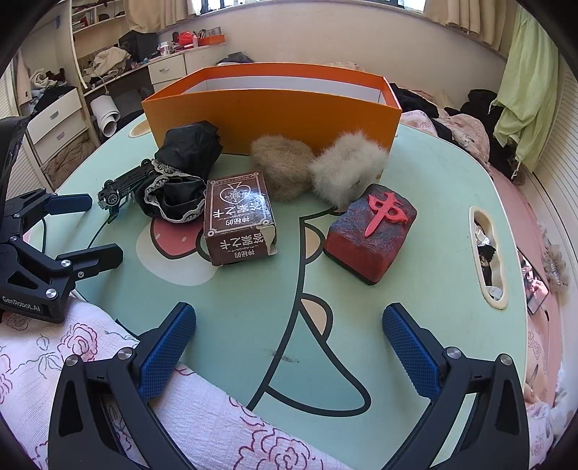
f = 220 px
The z-distance from the camera to the spot at pixel x=423, y=261 is 0.130 meters.
Of the spot at pixel x=153, y=200 and the spot at pixel x=375, y=341, the one with the larger depth is the spot at pixel x=153, y=200.
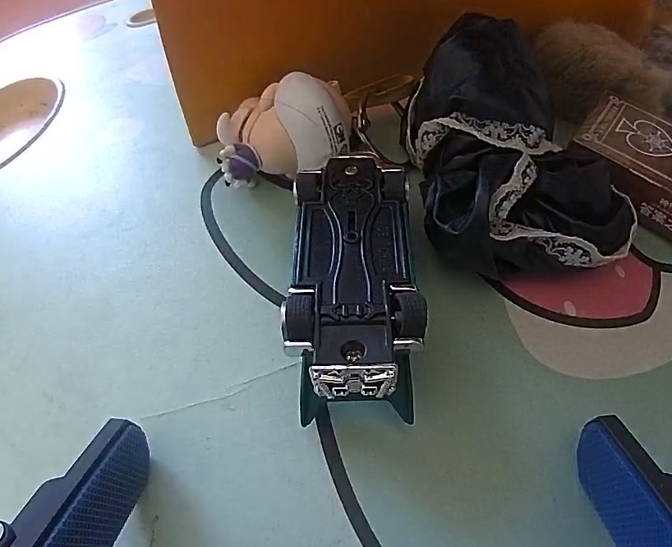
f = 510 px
The z-distance from the camera to the spot at pixel x=644, y=1 is 0.173 meters.
Of the spot at pixel x=109, y=74 and the spot at pixel x=118, y=423, the one with the larger depth is the spot at pixel x=109, y=74.
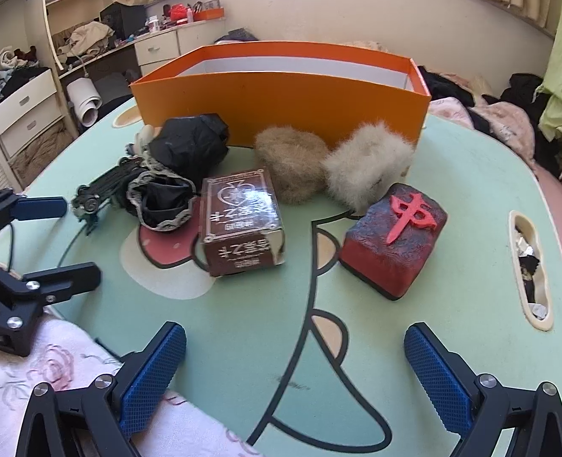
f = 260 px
The z-distance from the camera to the spot at pixel x=260, y=35 is 1.218 meters.
Of the spot at pixel x=160, y=397 and the spot at pixel x=339, y=276, the one with the larger depth is the spot at pixel x=339, y=276.
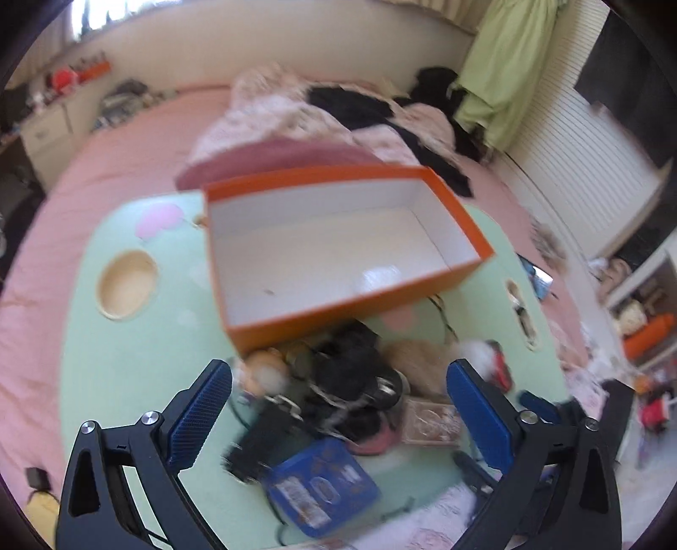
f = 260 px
The z-distance from the camera to the spot at pixel x=341, y=374 is 0.157 meters.
Of the spot at pixel x=539, y=378 and the spot at pixel x=358, y=347, the one with the larger depth is the spot at pixel x=539, y=378.
